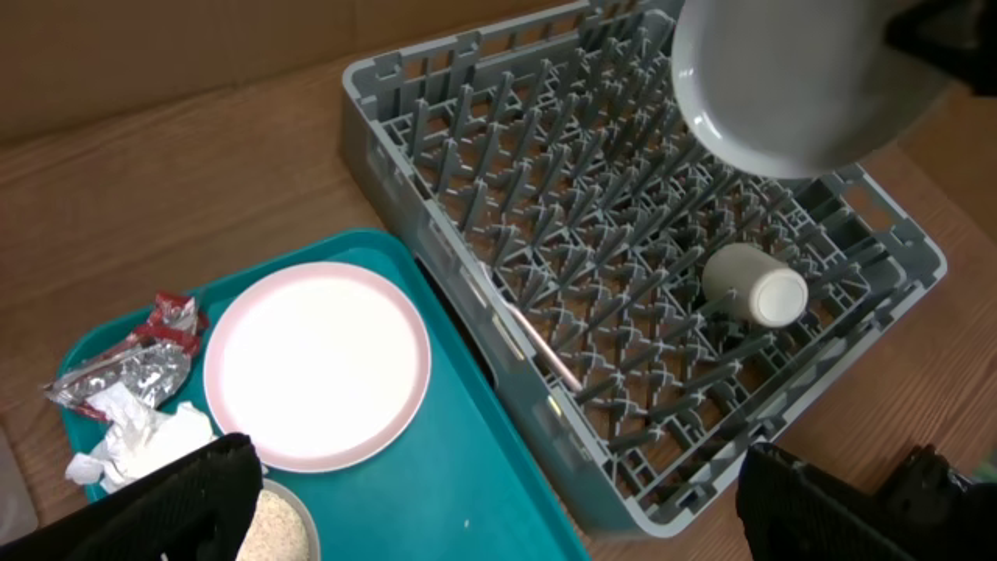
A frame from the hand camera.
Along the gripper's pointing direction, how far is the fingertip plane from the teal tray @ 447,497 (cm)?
23.4 cm from the fingertips.
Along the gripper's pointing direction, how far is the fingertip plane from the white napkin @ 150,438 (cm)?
21.1 cm from the fingertips.
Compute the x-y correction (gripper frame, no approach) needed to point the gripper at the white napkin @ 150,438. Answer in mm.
You'd move 259 mm to the left and 195 mm down.
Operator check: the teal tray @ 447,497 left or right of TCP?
I'd say left.
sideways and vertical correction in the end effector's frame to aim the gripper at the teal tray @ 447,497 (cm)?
The sideways and vertical offset from the gripper's axis to the teal tray @ 447,497 is 4.4 cm to the left and 28.2 cm down.
